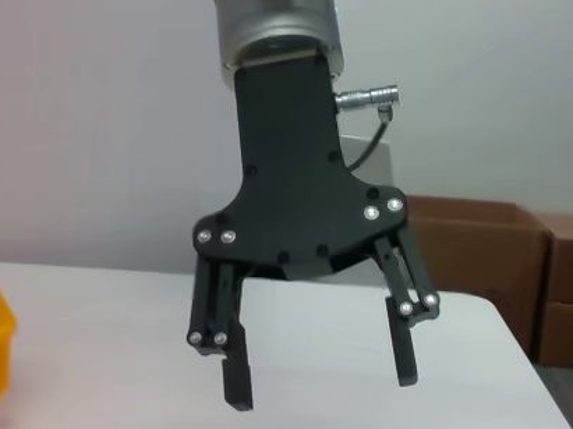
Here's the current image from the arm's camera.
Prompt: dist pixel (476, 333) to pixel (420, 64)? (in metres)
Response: 2.18m

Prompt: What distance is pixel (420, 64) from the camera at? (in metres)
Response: 2.75m

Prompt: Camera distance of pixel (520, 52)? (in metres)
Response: 2.77m

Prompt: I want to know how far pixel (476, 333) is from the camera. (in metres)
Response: 0.68m

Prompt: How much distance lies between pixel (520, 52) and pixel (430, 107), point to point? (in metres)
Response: 0.35m

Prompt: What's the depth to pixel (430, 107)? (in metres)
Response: 2.80m

